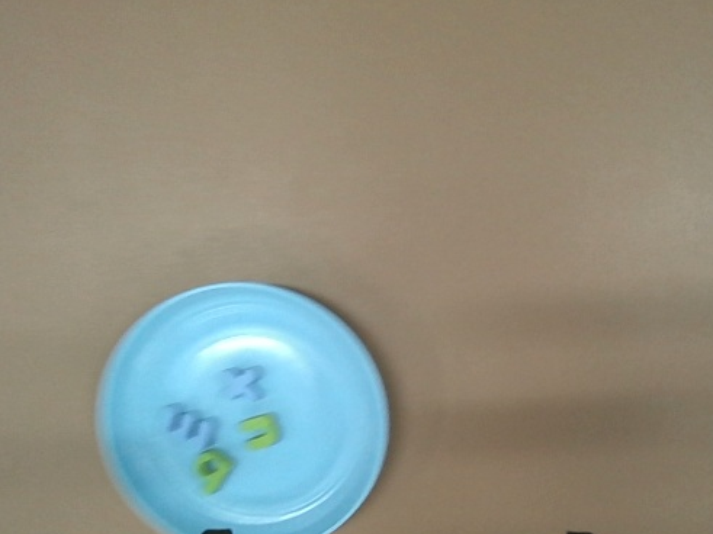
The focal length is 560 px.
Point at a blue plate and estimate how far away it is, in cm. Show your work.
Position in the image: (244, 402)
Endpoints: (102, 382), (385, 453)
Apparent size = √((385 - 102)² + (453 - 382)²) = 292 px
Actual size ≈ 20.0 cm
Distance = focal length × actual size / apparent size = 560 × 20.0 / 292 = 38.4 cm
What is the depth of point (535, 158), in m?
0.398
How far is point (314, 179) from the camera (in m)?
0.395
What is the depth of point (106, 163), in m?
0.389
